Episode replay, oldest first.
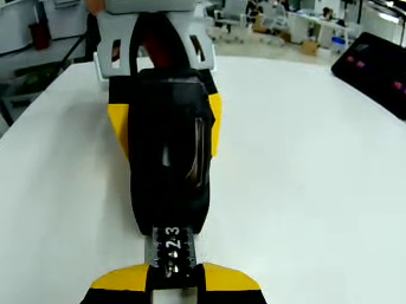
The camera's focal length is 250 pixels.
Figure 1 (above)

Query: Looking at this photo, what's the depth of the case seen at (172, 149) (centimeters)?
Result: About 13.2 cm from the camera.
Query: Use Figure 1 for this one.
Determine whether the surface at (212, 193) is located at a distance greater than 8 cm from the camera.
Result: Yes.
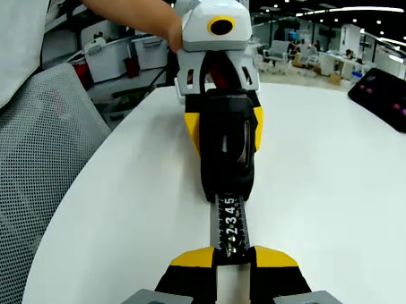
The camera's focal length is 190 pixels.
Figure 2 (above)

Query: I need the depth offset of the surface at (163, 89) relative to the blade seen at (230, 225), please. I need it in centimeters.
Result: About 39.2 cm further away.
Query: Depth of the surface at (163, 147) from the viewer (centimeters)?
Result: Depth: 25.6 cm.
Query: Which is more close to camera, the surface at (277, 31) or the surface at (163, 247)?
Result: The closer one is the surface at (163, 247).
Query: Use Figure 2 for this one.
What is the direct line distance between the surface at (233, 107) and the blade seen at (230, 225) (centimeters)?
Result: They're about 9.0 cm apart.
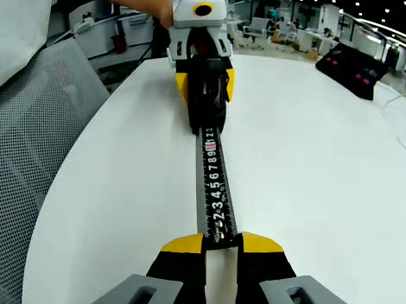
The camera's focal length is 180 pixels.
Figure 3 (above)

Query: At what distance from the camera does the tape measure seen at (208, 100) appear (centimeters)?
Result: It's roughly 19.9 cm from the lens.
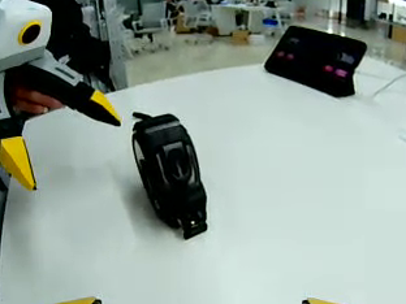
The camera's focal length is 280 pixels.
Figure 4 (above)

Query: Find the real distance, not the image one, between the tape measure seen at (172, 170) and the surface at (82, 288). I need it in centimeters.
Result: ~12.6 cm
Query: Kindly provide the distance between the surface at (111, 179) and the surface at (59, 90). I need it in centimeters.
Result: Around 12.2 cm, point to point.
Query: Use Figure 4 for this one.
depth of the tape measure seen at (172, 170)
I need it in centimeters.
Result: Estimated at 22.6 cm.
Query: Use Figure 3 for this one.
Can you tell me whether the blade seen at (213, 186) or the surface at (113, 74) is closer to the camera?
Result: The blade seen at (213, 186) is nearer the lens.
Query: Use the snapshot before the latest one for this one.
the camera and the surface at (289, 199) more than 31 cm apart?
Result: No.
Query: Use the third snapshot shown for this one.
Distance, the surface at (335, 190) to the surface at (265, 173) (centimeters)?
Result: Around 8.1 cm, point to point.
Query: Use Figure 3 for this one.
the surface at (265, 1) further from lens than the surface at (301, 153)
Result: Yes.
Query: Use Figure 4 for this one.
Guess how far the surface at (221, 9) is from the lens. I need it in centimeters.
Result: That's 448.2 cm.
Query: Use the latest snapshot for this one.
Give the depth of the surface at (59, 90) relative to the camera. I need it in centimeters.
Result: About 26.5 cm from the camera.
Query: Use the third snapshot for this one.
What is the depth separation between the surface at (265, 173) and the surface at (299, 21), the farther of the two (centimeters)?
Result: 361.3 cm, approximately.
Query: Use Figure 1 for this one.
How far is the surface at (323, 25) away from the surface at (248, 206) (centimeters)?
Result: I'd say 489.6 cm.
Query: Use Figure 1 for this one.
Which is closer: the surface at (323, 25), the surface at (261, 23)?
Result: The closer one is the surface at (323, 25).
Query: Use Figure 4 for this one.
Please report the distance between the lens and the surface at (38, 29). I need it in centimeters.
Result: About 20.7 cm from the camera.
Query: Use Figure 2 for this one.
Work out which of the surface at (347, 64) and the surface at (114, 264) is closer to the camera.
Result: The surface at (114, 264) is closer to the camera.
